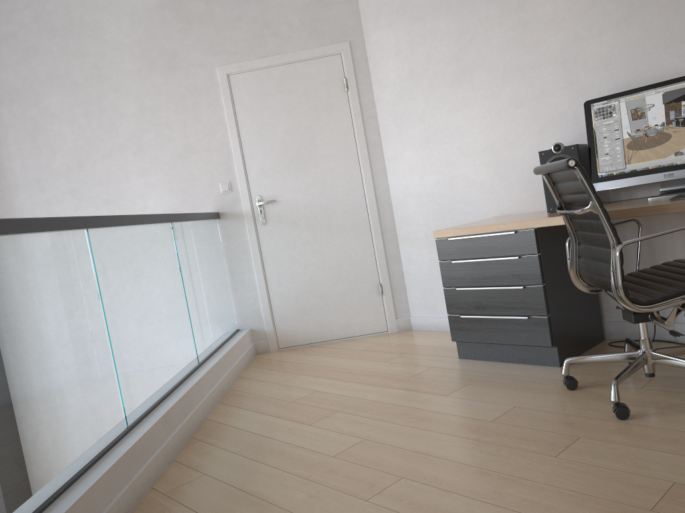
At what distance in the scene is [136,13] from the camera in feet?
14.1

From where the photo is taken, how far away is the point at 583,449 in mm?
2024

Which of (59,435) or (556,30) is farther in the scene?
(556,30)

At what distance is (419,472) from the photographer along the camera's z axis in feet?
6.78

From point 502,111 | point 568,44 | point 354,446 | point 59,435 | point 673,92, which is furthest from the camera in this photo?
point 502,111

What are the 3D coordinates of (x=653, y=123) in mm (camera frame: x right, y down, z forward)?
(1468, -626, 2796)

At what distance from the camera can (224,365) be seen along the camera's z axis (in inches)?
143

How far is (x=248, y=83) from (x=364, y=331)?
2.01 meters

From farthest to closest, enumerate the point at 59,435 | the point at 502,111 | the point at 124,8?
the point at 124,8 → the point at 502,111 → the point at 59,435

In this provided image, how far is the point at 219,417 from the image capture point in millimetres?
3089

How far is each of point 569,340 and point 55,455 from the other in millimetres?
2358

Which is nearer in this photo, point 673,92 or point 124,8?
point 673,92

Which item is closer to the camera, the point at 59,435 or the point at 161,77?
the point at 59,435

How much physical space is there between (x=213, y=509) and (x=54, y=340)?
80cm

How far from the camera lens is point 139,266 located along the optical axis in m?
2.85

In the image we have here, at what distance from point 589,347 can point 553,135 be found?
119cm

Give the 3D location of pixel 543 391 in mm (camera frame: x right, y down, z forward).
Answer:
(895, 603, 2642)

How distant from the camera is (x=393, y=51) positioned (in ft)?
13.3

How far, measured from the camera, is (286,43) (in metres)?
4.27

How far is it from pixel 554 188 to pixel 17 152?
3.86 meters

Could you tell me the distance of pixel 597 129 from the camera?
2.97 m

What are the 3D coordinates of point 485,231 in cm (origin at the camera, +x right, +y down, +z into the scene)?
(74, -13, 307)

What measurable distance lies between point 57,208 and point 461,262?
308cm
